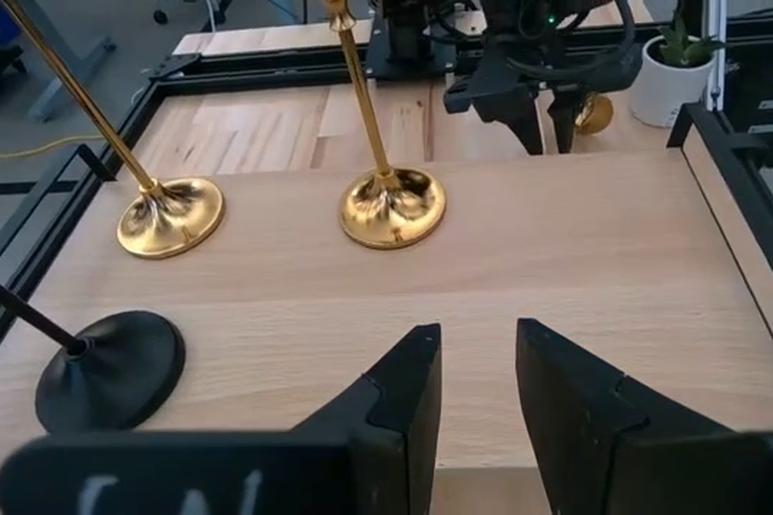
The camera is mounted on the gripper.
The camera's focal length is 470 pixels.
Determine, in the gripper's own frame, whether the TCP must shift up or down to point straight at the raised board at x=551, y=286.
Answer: Down.
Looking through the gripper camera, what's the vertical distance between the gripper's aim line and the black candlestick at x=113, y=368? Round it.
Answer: 7 centimetres down.
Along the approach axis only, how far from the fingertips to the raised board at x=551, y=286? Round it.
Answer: 13 centimetres.
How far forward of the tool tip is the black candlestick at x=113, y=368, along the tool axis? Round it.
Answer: 9 centimetres.
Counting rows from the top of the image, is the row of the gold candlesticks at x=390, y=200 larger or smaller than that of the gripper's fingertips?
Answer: Smaller.
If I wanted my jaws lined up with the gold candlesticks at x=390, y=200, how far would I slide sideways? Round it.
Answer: 4 centimetres to the left.
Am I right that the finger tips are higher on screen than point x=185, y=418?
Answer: Yes.
